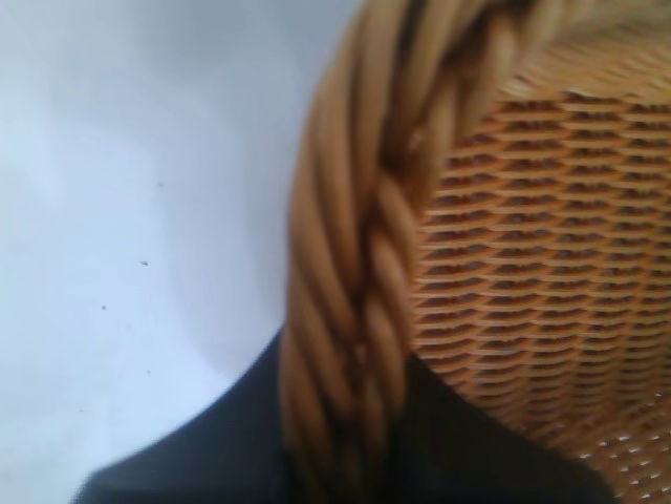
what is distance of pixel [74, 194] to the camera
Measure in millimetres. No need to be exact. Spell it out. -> One hundred forty-seven millimetres
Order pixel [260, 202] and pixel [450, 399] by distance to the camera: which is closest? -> Pixel [450, 399]
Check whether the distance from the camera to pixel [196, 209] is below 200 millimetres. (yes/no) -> Yes
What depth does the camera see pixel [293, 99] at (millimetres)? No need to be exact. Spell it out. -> One hundred fifty-seven millimetres
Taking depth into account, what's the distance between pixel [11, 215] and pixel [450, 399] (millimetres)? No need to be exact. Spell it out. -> One hundred twenty-five millimetres
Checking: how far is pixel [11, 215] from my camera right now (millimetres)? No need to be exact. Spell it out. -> One hundred forty-four millimetres
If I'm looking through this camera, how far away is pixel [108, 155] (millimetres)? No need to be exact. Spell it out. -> One hundred forty-seven millimetres
